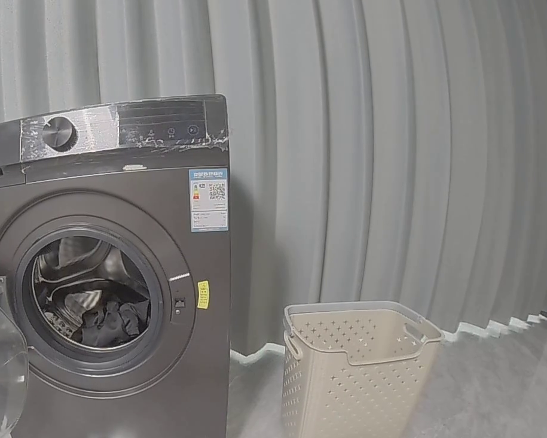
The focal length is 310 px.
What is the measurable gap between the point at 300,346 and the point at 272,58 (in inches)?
37.91

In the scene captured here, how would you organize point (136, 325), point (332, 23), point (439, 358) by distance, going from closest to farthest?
point (136, 325)
point (332, 23)
point (439, 358)

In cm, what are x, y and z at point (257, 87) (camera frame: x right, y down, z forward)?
(-3.6, -44.7, 107.3)

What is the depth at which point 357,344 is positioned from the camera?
936 mm

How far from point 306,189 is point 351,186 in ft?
0.568

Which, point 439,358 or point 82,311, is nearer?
point 82,311

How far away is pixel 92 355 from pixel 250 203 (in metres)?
0.723

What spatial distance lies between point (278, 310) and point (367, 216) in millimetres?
498

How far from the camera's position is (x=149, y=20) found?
3.221 ft

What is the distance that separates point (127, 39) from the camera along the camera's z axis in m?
0.911

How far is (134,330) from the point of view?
2.068 ft

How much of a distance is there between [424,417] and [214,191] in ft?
3.171

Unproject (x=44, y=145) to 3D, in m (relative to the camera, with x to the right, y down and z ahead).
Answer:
(-0.386, -0.152, 0.453)

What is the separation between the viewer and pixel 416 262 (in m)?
1.366

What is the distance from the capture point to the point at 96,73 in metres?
0.963

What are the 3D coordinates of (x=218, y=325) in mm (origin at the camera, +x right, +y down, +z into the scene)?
(-100, 205, 578)

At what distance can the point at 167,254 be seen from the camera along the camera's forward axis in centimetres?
54.5

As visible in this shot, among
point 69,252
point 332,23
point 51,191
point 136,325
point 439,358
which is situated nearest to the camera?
point 51,191

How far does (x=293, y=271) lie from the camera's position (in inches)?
48.08

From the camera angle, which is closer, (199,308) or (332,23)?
(199,308)

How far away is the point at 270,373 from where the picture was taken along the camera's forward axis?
1086mm

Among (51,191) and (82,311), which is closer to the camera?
(51,191)

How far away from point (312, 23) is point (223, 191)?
896 millimetres
